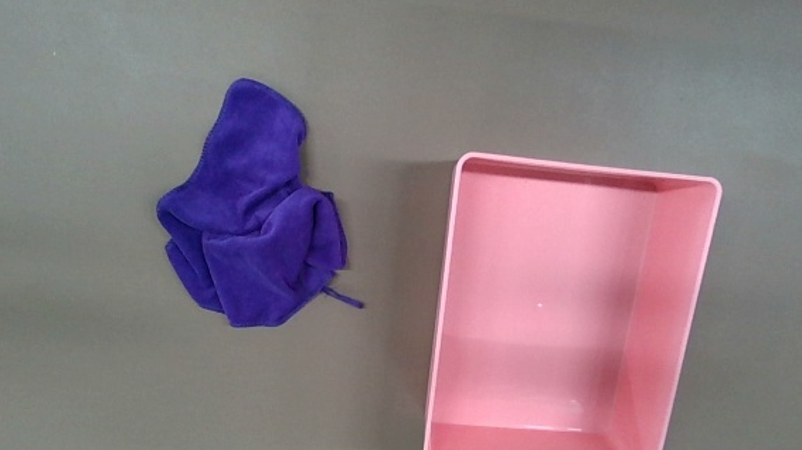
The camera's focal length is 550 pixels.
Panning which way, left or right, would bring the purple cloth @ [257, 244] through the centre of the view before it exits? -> left
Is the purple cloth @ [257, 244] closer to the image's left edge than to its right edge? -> yes
